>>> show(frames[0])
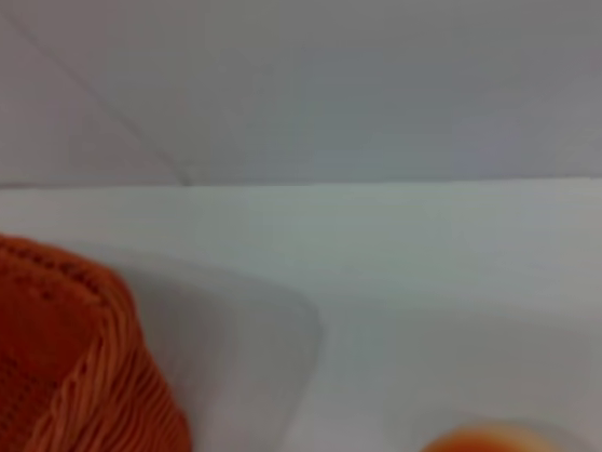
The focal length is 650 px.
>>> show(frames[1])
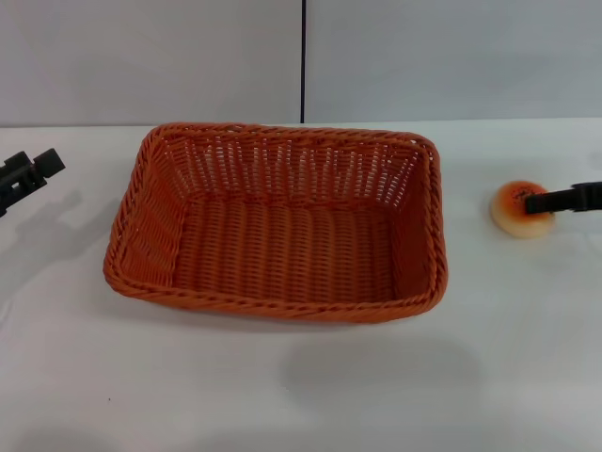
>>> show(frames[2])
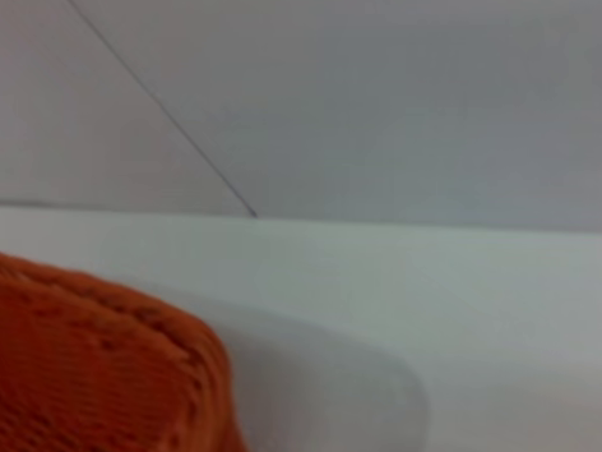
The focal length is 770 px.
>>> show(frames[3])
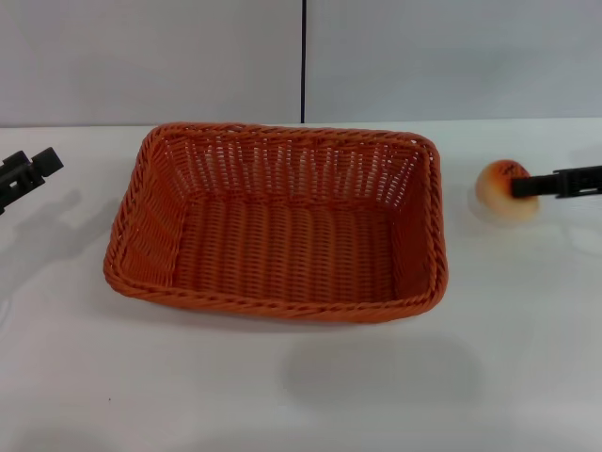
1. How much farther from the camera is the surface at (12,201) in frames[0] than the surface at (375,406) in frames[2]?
16.6 cm
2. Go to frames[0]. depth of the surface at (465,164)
29.7 cm
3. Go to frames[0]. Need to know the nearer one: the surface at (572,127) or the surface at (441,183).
the surface at (572,127)
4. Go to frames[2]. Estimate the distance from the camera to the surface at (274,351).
33.9 cm
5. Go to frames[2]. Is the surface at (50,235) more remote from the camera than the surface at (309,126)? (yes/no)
yes
